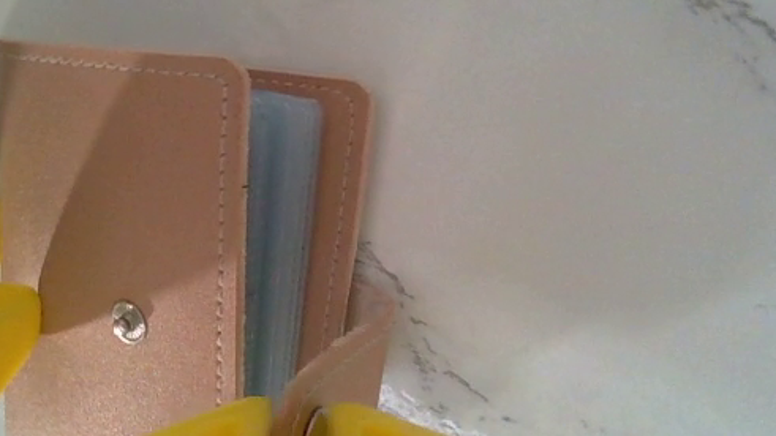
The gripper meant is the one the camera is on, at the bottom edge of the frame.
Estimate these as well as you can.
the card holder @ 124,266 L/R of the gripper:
left
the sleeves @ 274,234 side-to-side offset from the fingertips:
0.5 cm to the left
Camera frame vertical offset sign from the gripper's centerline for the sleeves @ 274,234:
up
